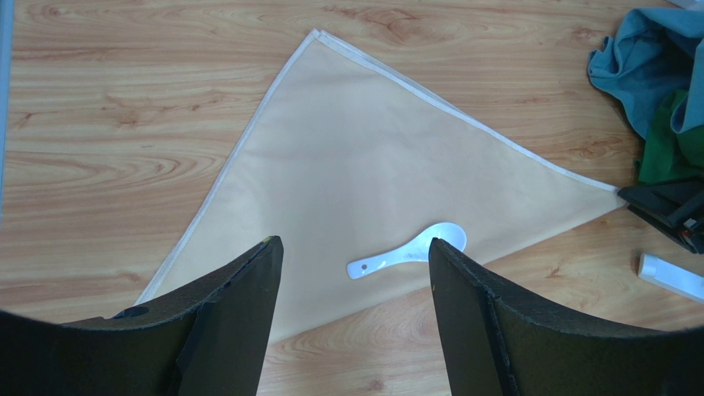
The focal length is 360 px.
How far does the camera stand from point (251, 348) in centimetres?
10.7

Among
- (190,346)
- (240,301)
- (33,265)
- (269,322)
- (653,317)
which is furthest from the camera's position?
(653,317)

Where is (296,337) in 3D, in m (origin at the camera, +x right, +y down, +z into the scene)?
(-0.063, 0.142, 0.372)

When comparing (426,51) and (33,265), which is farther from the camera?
(426,51)

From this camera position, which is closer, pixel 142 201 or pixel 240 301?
pixel 240 301

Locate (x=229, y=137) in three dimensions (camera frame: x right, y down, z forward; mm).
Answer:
(-144, -72, 400)

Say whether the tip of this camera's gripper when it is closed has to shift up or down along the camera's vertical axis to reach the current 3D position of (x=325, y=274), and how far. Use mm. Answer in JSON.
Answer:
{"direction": "down", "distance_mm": 61}

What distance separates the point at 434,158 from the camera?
0.447 m

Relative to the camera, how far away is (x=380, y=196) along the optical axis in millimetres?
423

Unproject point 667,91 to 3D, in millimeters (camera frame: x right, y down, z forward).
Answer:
(446, -158, 508)

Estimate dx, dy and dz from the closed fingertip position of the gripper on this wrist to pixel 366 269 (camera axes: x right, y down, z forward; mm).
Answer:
(11, 58, 251)

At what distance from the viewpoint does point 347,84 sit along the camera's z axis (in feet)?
1.454

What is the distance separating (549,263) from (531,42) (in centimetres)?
32.1

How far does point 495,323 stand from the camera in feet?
0.257

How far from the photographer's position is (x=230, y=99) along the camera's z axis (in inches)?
16.10

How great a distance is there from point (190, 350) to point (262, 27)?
17.62 inches

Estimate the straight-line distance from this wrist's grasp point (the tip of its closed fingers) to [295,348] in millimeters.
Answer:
266

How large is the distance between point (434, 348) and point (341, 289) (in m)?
0.125

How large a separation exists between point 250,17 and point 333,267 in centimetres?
31.8

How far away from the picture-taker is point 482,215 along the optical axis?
446 millimetres

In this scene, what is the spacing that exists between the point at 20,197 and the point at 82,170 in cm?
5.9

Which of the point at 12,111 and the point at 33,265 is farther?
the point at 12,111

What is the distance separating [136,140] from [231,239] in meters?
0.147

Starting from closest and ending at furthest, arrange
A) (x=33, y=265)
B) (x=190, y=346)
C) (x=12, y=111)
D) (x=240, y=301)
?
1. (x=190, y=346)
2. (x=240, y=301)
3. (x=33, y=265)
4. (x=12, y=111)

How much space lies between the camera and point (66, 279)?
0.339 meters

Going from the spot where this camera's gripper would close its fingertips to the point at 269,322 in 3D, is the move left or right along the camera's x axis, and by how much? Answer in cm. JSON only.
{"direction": "left", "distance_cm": 3.1}

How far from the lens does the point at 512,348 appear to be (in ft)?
0.230
